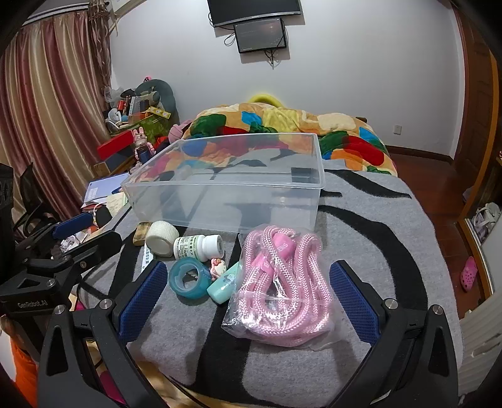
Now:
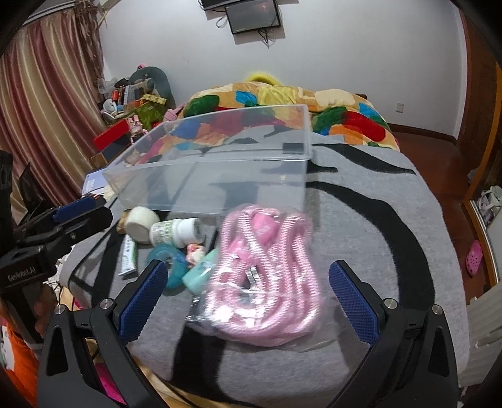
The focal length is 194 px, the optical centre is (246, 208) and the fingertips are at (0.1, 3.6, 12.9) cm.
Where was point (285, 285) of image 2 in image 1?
[303, 292]
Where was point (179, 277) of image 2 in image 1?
[204, 288]
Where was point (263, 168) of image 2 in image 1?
[276, 192]
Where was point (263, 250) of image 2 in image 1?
[284, 264]
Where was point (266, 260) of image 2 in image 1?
[287, 272]
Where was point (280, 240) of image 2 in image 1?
[297, 256]
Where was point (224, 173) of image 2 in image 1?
[239, 195]
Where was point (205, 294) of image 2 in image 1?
[237, 302]
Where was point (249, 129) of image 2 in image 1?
[255, 151]
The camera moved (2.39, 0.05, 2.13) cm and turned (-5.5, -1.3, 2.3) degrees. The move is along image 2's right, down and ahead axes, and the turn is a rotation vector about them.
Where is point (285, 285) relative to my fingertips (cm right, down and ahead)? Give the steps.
In image 1: (303, 292)
Lens distortion: too large to triangulate
Estimated depth: about 11.5 cm
Right of the camera: about 2.4 cm
Down from the camera: about 4.9 cm
Offset = (right, down, depth) - fingertips = (2.4, 4.9, 11.5) - (0.1, 3.6, 12.9) = (2.3, 1.3, -1.4) cm
Would closing now pinch that exact spot? maybe
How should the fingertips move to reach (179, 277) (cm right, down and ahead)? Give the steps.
In image 1: (204, 288)
Lens distortion: small
Without the rotation = (204, 288) rotated by (5.5, 1.3, -2.3) degrees = (213, 268)
Parallax in x = 213 - 179 = 34 px
Pixels from centre = 213 - 246 = -33 px
Depth = (focal length * move right - pixels from centre * move ahead) / parallax = (194 * 2.39 - (-33) * 2.13) / 34 = (463.66 - (-70.29)) / 34 = 533.95 / 34 = 15.7 cm
Right of the camera: about -5.9 cm
Down from the camera: about 6.1 cm
Offset = (right, down, depth) - fingertips = (-5.9, 6.1, 15.7) - (0.1, 3.6, 12.9) = (-6.0, 2.5, 2.8) cm
Would closing now pinch that exact spot? no
